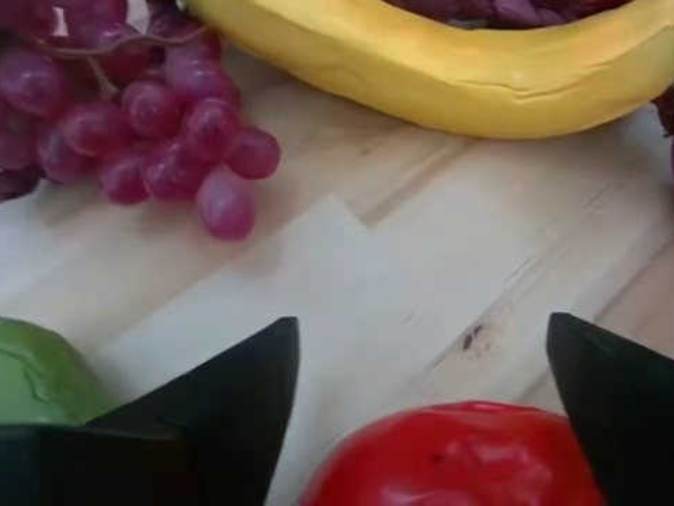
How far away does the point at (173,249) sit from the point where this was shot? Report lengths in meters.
0.159 m
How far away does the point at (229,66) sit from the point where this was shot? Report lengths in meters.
0.193 m
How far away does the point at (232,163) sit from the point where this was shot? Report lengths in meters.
0.154 m
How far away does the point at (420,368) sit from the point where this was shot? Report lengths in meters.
0.138 m
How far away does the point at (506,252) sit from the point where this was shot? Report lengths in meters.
0.154 m
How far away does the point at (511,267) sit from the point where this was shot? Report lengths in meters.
0.151 m
